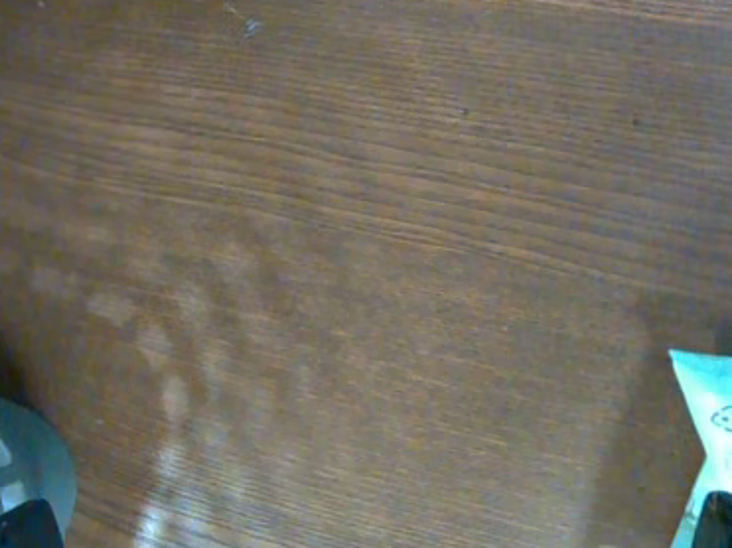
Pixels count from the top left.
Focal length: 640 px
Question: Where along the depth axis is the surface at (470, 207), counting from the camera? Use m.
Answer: ~0.269 meters

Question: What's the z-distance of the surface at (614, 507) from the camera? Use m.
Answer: ~0.250 meters

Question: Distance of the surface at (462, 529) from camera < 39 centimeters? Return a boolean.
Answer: True

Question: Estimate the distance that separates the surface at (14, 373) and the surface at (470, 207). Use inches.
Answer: ~9.4 inches

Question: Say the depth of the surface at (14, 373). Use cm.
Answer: ~32.1 centimeters

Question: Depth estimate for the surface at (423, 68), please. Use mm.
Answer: ~276 millimeters

